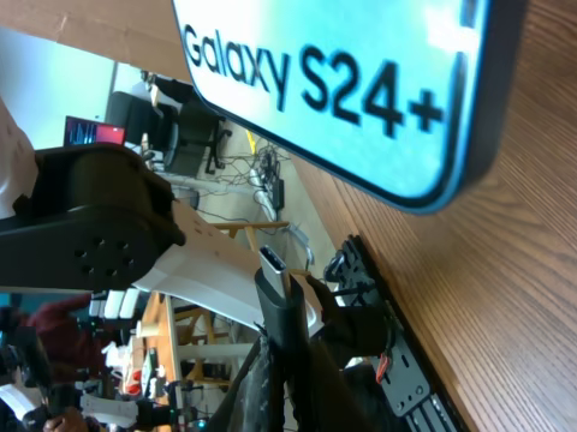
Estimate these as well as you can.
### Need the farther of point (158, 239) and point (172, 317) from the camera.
Point (172, 317).

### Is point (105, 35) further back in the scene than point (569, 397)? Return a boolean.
True

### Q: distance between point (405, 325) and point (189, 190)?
~320.1 cm.

